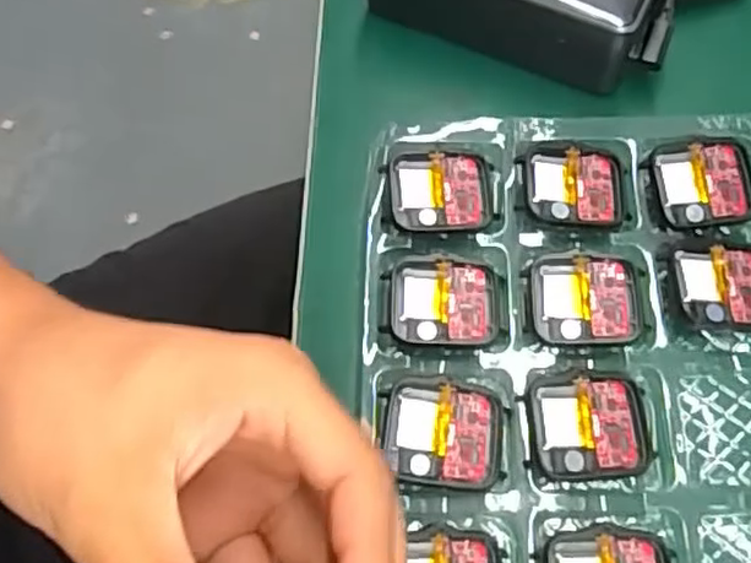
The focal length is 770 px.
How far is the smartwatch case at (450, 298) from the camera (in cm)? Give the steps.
Endpoints: (389, 304), (498, 304)
Real size ≈ 4.4 cm
Apparent size = 498 − 389 = 109 px
Depth = focal length × real size ÷ apparent size = 770 × 4.4 ÷ 109 = 31.1 cm
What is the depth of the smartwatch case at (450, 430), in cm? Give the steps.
Endpoints: (382, 438), (502, 438)
Real size ≈ 4.4 cm
Apparent size = 502 − 382 = 120 px
Depth = focal length × real size ÷ apparent size = 770 × 4.4 ÷ 120 = 28.2 cm
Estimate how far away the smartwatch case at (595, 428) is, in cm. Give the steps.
Endpoints: (529, 430), (647, 430)
Real size ≈ 4.3 cm
Apparent size = 647 − 529 = 118 px
Depth = focal length × real size ÷ apparent size = 770 × 4.3 ÷ 118 = 28.1 cm
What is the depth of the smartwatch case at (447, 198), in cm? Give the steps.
Endpoints: (389, 191), (491, 191)
Real size ≈ 4.4 cm
Apparent size = 491 − 389 = 102 px
Depth = focal length × real size ÷ apparent size = 770 × 4.4 ÷ 102 = 33.2 cm
